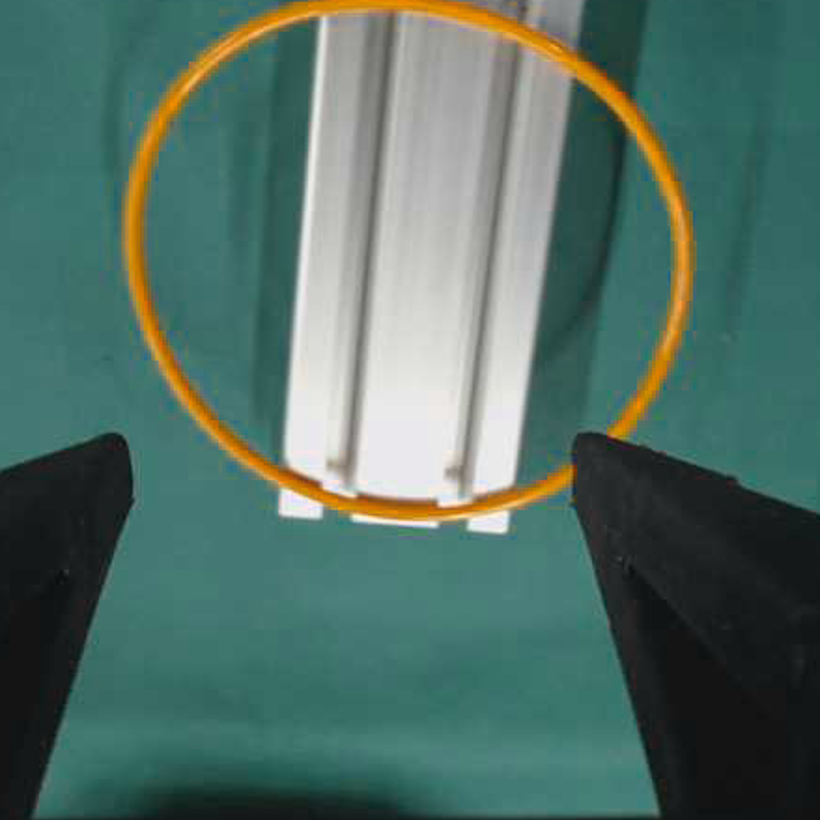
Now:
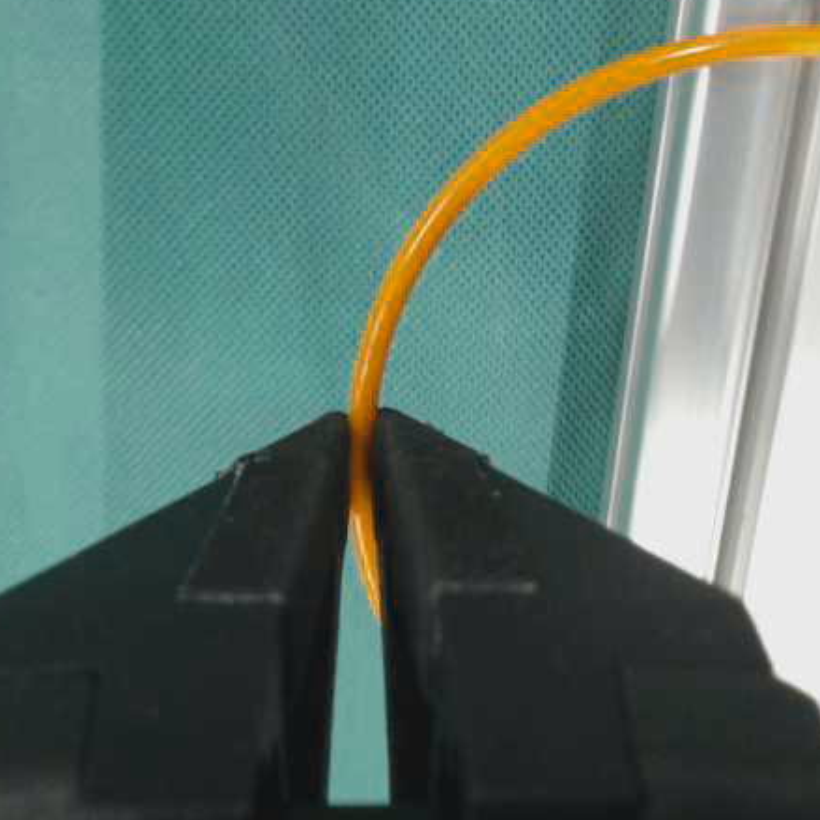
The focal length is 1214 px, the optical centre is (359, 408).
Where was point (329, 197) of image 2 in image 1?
[107, 105]
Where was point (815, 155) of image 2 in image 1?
[396, 75]
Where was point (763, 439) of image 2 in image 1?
[380, 255]
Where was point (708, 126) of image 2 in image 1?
[332, 56]
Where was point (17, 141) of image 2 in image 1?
out of view
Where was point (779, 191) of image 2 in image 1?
[378, 97]
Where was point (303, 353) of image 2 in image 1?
[94, 212]
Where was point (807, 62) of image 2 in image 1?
[387, 18]
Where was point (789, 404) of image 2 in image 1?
[394, 231]
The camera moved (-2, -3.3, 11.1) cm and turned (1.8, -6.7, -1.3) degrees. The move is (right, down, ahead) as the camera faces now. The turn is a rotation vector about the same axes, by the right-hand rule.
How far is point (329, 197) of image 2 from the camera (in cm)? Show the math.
Same point in image 1: (107, 105)
Lens distortion: small
With the camera's turn undone = (107, 105) rotated by (-1.8, 6.7, 1.3) degrees = (260, 146)
Parallax in x = 260 - 329 = -69 px
Pixels from centre = 260 - 359 = -99 px
Depth = (focal length × move right - pixels from centre × move ahead) / parallax = (1214 × (-2) - (-99) × 11.1) / (-69) = (-2428 - (-1098.9)) / (-69) = -1329.1 / (-69) = 19.3 cm
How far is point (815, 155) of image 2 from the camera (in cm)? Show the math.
Same point in image 1: (396, 75)
Lens distortion: small
With the camera's turn undone = (396, 75) rotated by (-1.8, 6.7, 1.3) degrees = (546, 115)
Parallax in x = 546 - 815 = -269 px
Pixels from centre = 546 - 359 = 187 px
Depth = (focal length × move right - pixels from centre × move ahead) / parallax = (1214 × (-2) - 187 × 11.1) / (-269) = (-2428 - 2075.7) / (-269) = -4503.7 / (-269) = 16.7 cm
